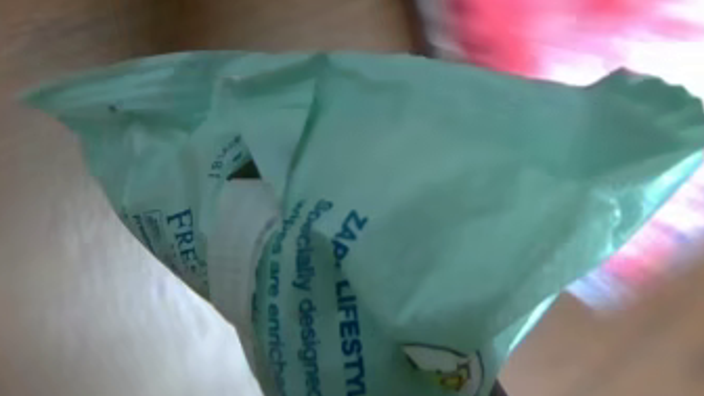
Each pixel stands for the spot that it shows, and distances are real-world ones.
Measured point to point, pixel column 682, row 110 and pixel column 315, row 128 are 5cm apart.
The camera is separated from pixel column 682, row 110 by 9cm.
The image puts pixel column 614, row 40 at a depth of 20cm.
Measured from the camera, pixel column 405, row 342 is 7cm away.
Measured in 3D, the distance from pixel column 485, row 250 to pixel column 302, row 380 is 2cm.
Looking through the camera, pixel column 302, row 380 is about 7cm away.
